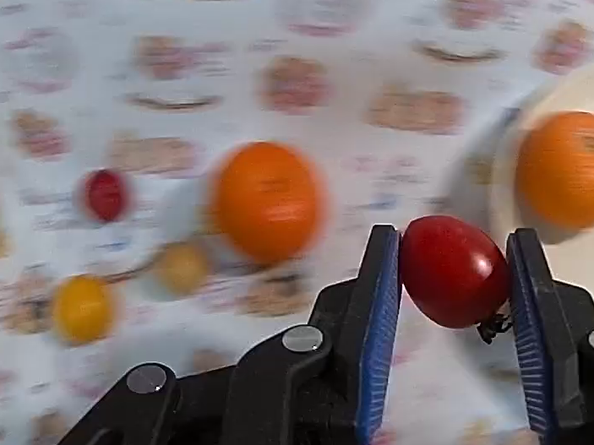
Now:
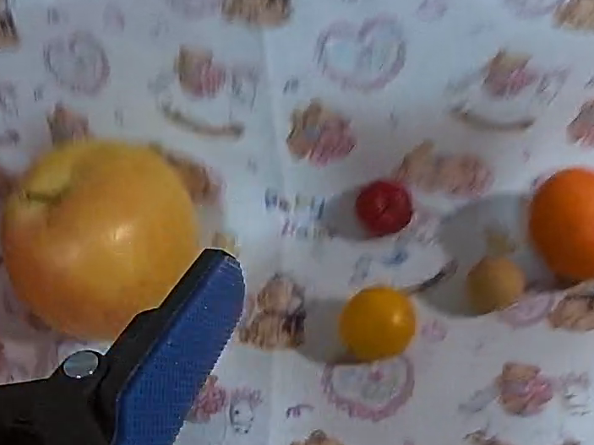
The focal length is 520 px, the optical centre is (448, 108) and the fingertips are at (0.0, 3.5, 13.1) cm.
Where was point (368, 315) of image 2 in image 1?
[72, 304]
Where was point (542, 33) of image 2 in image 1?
[178, 11]
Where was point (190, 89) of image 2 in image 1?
out of view
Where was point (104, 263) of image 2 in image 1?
out of view
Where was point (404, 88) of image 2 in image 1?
[82, 84]
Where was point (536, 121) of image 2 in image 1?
[220, 96]
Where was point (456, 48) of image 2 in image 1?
[103, 41]
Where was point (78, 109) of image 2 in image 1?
out of view
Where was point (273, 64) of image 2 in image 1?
out of view
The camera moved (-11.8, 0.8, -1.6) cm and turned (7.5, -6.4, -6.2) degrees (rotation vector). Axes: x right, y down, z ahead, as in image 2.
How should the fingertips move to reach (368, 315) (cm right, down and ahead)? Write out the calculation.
Same point in image 1: (72, 304)
Lens distortion: too large to triangulate
Estimated depth ~ 18.2 cm
Right of the camera ~ -3.0 cm
Down from the camera ~ 7.8 cm
Offset = (right, down, depth) - fingertips = (-3.0, 7.8, 18.2) - (0.0, 3.5, 13.1) = (-3.0, 4.3, 5.1) cm
Between the fingers? no
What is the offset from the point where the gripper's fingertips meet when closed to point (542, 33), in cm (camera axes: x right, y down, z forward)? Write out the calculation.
Same point in image 1: (178, 11)
Lens distortion: too large to triangulate
Estimated depth ~ 21.0 cm
Right of the camera = (x - centre x) * depth / focal length = (542 - 448) * 21.0 / 520 = 3.8 cm
Down from the camera = (y - centre y) * depth / focal length = (33 - 108) * 21.0 / 520 = -3.0 cm
Offset = (right, down, depth) - fingertips = (3.8, -3.0, 21.0) - (0.0, 3.5, 13.1) = (3.8, -6.5, 7.9) cm
Between the fingers? no
